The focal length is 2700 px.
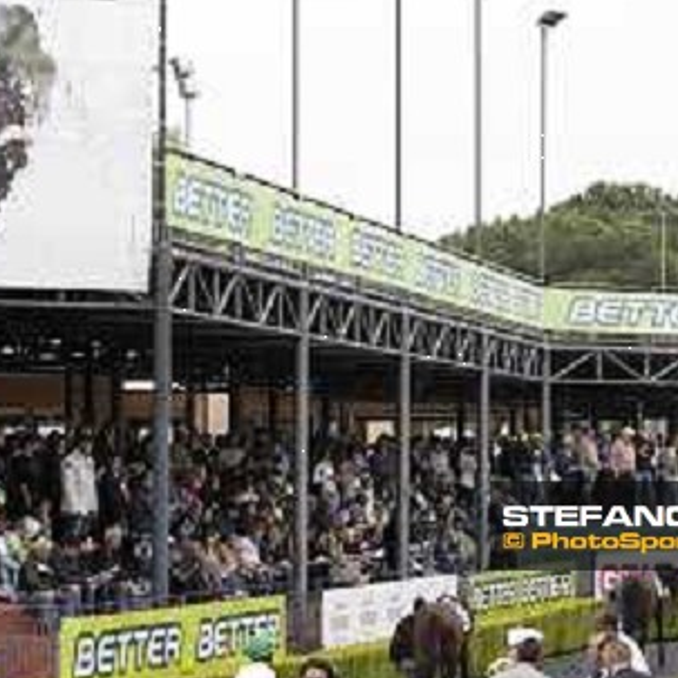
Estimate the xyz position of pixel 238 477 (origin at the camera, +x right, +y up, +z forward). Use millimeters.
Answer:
(-1101, -1517, 29483)

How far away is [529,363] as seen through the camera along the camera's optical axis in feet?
122

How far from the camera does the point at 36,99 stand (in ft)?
72.7

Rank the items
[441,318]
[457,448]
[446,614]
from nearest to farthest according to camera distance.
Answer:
[446,614]
[441,318]
[457,448]

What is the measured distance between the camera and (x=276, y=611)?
2282 cm

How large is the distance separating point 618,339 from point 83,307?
584 inches

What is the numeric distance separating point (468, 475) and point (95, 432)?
7.22 meters

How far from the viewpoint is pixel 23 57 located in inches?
864

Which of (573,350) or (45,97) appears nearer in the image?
(45,97)

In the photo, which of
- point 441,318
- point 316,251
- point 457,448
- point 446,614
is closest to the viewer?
point 446,614

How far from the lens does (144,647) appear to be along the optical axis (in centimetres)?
2097

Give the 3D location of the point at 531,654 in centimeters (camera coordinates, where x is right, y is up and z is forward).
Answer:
(97, -159, 1357)

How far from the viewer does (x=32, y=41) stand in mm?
21992

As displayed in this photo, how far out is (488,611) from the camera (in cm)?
2816

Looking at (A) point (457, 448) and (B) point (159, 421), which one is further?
(A) point (457, 448)

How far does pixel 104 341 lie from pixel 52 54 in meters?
9.57

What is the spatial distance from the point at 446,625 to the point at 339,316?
8089 mm

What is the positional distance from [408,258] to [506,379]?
9.60 meters

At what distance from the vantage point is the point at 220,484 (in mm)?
28983

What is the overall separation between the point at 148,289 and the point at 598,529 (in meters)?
10.5

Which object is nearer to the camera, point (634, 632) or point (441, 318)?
point (634, 632)

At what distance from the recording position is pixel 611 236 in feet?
260

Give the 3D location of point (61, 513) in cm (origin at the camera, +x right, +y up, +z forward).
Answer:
(-263, -165, 2552)
